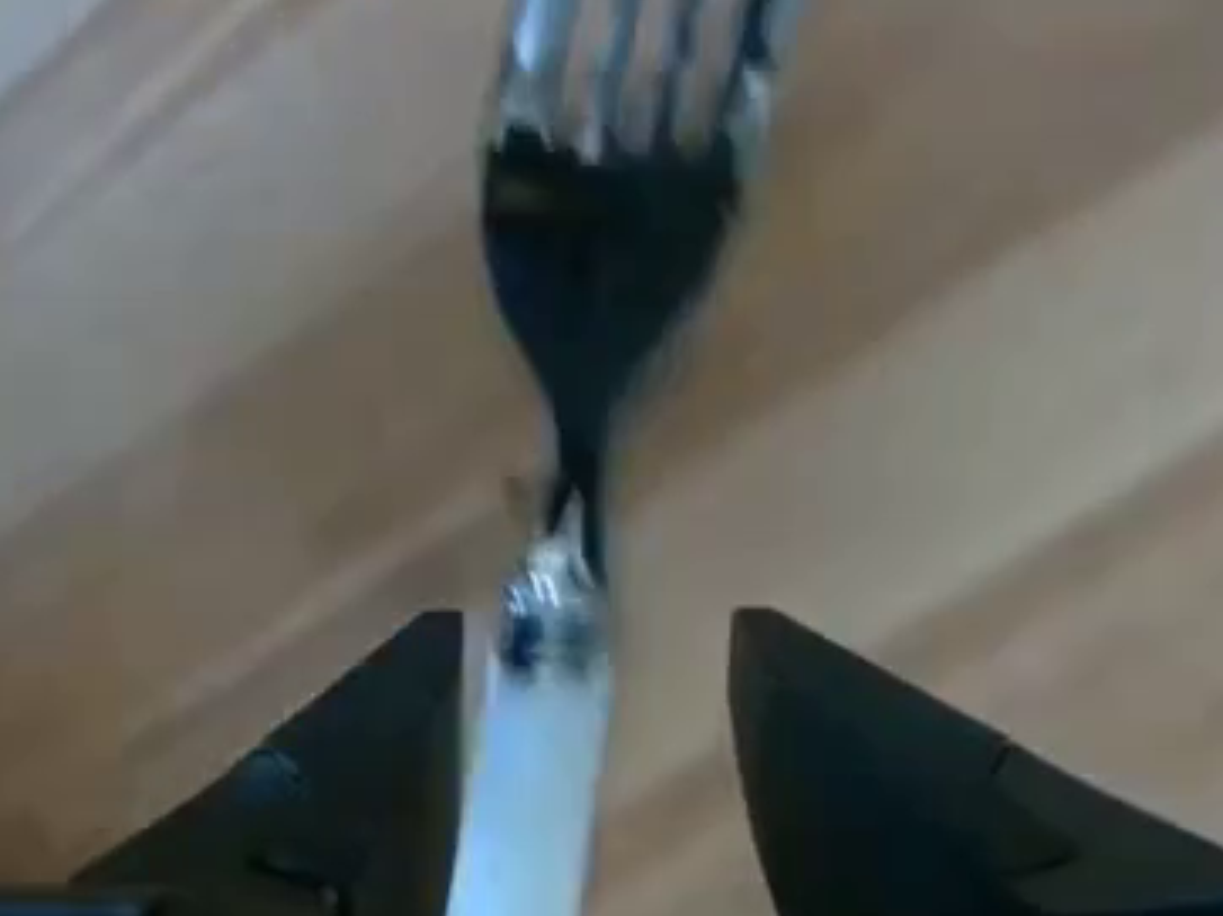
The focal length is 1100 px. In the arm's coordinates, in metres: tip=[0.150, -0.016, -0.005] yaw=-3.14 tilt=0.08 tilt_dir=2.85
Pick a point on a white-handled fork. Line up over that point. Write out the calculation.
White-handled fork: pixel (518, 819)
Spot straight below the gripper: (601, 641)
Offset right in the image ≈ -0.008 m
Offset up in the image ≈ -0.021 m
Image right, in the arm's axes = (cos(yaw), sin(yaw)) = (cos(-3.14), sin(-3.14)) = (-1.000, -0.002)
Image up, in the arm's axes = (-sin(yaw), cos(yaw)) = (0.002, -1.000)
Move = offset right × image right + offset up × image up = -0.008 × (-1.000, -0.002) + (-0.021) × (0.002, -1.000) = (0.008, 0.021) m
Goal = tip + move = (0.150, -0.016) + (0.008, 0.021) = (0.158, 0.005) m
Distance to move = √(0.008² + 0.021²) = 0.022 m
Lined up before moving (within 0.02 m)? 0.022 ≥ 0.02, so no
